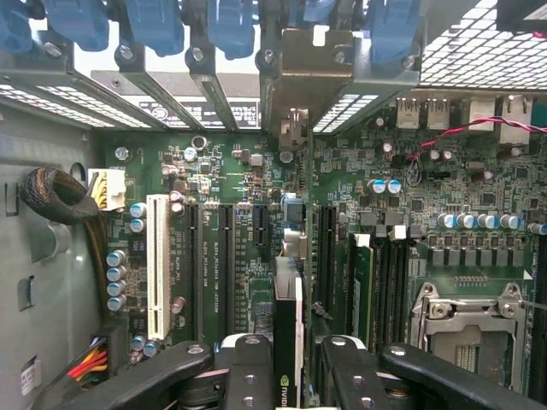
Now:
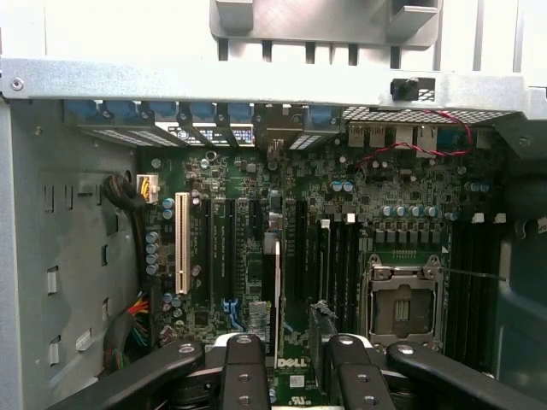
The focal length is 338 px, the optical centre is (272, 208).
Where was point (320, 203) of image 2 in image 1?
[354, 210]
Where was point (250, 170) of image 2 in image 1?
[255, 163]
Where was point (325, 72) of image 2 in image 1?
out of view
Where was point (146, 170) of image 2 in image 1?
[109, 163]
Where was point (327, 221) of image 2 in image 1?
[367, 236]
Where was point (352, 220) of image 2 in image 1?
[402, 235]
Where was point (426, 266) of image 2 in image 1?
[502, 298]
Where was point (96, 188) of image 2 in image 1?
[5, 188]
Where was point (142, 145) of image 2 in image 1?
[98, 126]
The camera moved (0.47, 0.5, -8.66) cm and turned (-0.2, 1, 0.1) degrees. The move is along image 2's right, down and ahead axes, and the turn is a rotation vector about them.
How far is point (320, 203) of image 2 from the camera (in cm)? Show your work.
Match in image 1: (354, 210)
Lens distortion: small
Corrected for the turn = (354, 210) rotated by (0.2, -1, -0.1) degrees = (348, 209)
Shift in x = 348 - 320 = 28 px
Pixels from centre = 348 - 272 = 76 px
Depth = (focal length * move right - pixels from centre * move ahead) / shift = (338 * 0.47 - 76 * (-8.66)) / 28 = (158.86 - (-658.16)) / 28 = 817.02 / 28 = 29.2 cm
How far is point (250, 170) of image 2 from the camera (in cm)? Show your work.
Match in image 1: (255, 163)
Lens distortion: small
Corrected for the turn = (255, 163) rotated by (0.2, -1, -0.1) degrees = (249, 162)
Shift in y = 162 - 170 = -8 px, too small to triangulate
Estimated depth: about 29.1 cm
